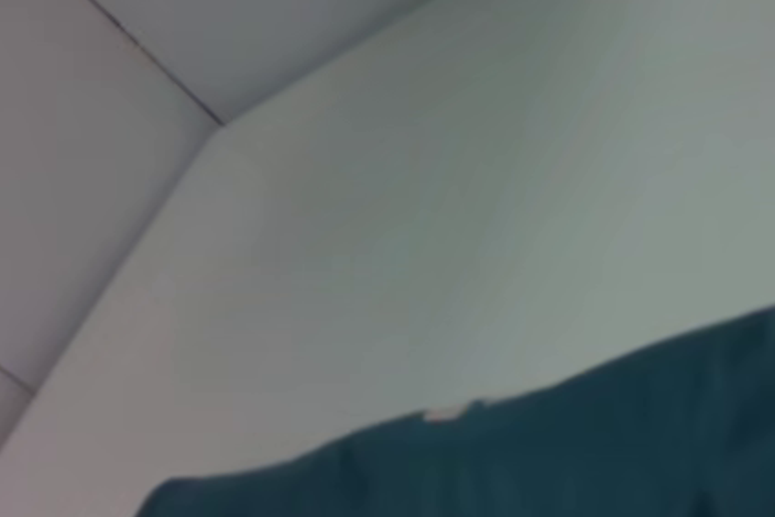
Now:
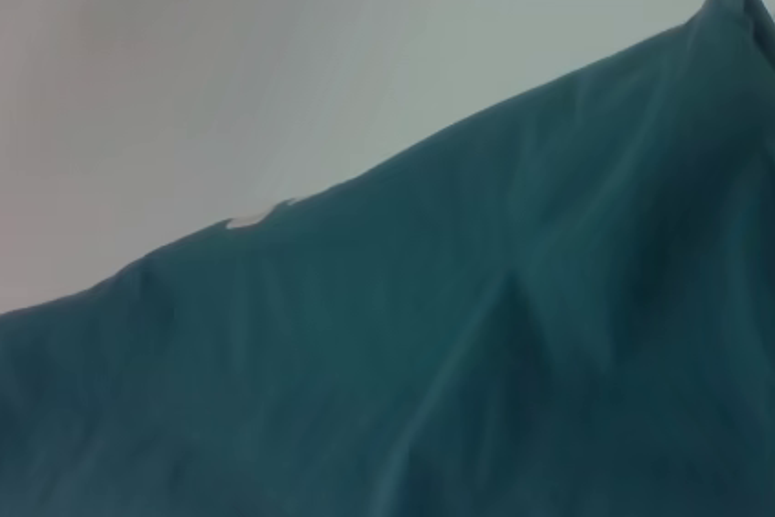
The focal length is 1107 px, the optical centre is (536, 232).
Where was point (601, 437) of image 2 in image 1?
out of view
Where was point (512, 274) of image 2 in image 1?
[699, 494]
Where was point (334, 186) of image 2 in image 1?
[524, 386]
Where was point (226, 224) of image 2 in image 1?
[422, 415]
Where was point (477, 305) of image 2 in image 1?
out of view
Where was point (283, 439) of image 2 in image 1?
out of view
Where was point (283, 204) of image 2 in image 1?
[477, 403]
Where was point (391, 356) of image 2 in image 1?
out of view
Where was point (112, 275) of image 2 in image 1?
[311, 452]
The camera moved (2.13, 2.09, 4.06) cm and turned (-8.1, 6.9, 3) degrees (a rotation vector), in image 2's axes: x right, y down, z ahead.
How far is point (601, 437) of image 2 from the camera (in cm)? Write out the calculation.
In image 1: out of view, so can't triangulate
Estimated depth ≈ 31.4 cm
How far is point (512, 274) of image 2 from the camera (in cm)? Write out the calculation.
In image 1: (699, 494)
Lens distortion: small
Without the rotation = (699, 494) rotated by (8.1, -6.9, -3) degrees = (571, 326)
Shift in x = 571 − 512 = 59 px
Pixels from centre = 571 − 536 = 35 px
Depth = (focal length × move right − pixels from centre × move ahead) / shift = (1107 × 2.13 − 35 × 4.06) / 59 = (2357.91 − 142.1) / 59 = 2215.81 / 59 = 37.6 cm
